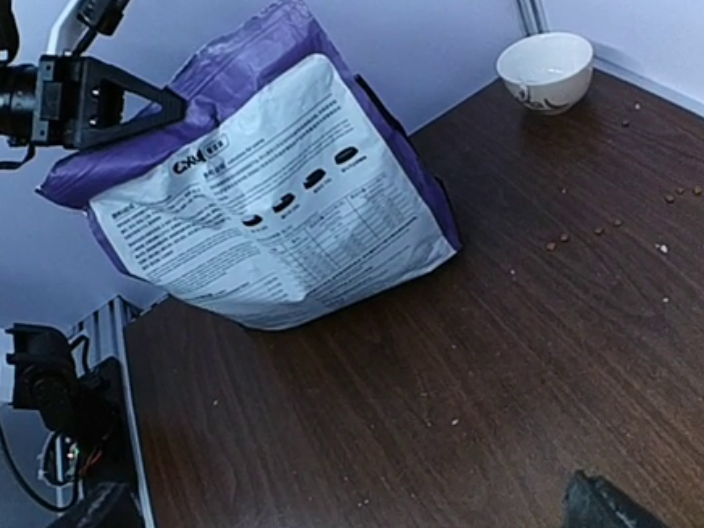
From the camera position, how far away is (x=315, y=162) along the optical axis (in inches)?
14.87

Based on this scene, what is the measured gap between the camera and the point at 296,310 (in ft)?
1.582

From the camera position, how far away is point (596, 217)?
488mm

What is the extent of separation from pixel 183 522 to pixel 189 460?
0.064m

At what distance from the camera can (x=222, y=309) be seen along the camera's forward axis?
1.543 ft

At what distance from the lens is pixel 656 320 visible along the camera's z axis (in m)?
0.396

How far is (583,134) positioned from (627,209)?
0.128m

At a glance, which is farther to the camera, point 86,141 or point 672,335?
point 672,335

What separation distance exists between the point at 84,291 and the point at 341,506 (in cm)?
49.3

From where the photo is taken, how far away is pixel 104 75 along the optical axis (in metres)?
0.340

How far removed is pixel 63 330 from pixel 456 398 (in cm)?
58.2

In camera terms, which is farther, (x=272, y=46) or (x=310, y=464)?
(x=310, y=464)

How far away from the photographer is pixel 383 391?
18.34 inches

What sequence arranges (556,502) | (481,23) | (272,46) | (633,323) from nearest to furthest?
1. (556,502)
2. (272,46)
3. (633,323)
4. (481,23)

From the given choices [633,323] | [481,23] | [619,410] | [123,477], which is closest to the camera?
[619,410]

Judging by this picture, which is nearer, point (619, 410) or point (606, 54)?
point (619, 410)

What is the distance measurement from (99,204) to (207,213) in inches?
3.49

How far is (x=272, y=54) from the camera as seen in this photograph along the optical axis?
33.8 centimetres

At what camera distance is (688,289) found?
1.305 feet

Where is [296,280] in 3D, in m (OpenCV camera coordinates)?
(-0.045, 0.013, 0.442)

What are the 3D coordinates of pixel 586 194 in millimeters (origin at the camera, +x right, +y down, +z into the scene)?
(235, -67, 511)

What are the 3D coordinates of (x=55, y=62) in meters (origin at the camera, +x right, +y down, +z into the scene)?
(-0.206, -0.137, 0.324)

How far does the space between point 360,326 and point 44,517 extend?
423 millimetres
